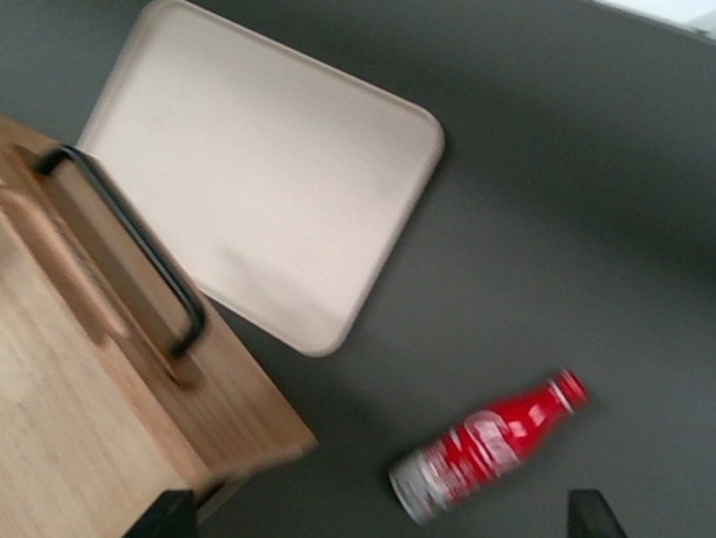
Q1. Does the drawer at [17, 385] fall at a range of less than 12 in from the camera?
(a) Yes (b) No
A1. (b)

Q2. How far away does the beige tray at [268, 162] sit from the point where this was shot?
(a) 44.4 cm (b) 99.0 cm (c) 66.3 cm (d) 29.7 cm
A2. (c)

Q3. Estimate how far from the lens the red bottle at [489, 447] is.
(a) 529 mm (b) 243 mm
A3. (a)

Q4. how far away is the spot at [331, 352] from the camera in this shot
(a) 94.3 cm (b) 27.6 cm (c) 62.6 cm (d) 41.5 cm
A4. (c)

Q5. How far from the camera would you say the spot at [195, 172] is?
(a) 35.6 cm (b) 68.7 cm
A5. (b)

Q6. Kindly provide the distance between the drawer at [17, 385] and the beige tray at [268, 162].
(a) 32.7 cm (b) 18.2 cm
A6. (a)

